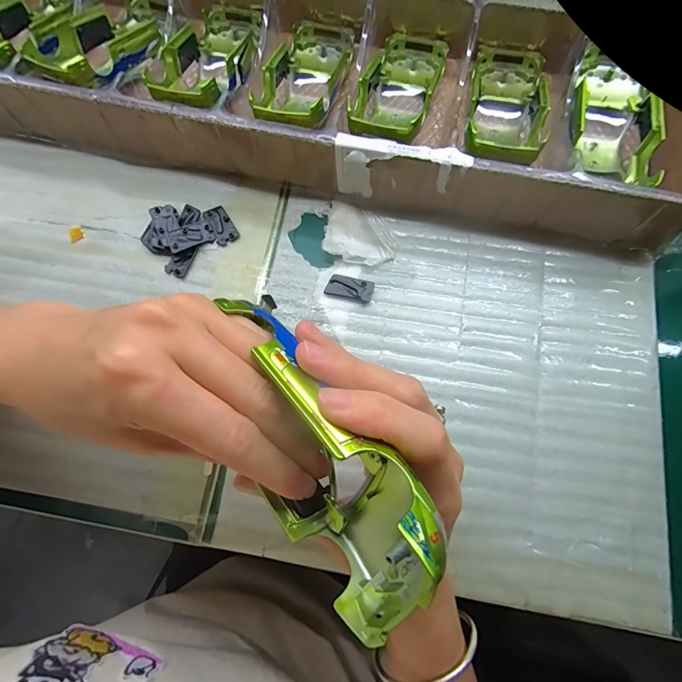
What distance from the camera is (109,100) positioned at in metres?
0.255

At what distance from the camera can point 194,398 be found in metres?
0.115

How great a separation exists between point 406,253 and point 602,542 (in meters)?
0.224

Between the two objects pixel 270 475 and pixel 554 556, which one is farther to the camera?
pixel 554 556

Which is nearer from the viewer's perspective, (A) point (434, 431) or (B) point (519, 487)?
(A) point (434, 431)

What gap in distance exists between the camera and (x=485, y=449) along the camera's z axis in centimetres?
23.6

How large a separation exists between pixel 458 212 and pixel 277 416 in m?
0.216

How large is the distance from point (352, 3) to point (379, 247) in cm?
20.9

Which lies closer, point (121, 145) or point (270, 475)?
point (270, 475)

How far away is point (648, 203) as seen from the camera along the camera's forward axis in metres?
0.227

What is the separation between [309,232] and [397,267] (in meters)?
0.074

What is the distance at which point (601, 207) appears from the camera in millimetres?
236

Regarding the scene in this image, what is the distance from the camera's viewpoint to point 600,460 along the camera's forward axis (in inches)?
9.14

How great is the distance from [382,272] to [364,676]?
0.316m

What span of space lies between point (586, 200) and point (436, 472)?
0.217 metres

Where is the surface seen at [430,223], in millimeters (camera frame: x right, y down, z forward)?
(69, -91, 281)

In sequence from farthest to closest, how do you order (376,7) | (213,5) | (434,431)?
(213,5), (376,7), (434,431)

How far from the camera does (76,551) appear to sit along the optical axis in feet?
3.061

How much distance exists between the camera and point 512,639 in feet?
2.639

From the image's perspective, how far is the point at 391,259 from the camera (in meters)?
0.273

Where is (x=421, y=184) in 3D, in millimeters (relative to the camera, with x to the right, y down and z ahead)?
(56, -108, 253)

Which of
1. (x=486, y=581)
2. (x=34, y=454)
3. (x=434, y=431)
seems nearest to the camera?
(x=434, y=431)

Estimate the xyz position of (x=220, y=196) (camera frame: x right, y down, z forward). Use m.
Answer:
(-0.097, -0.117, 0.293)
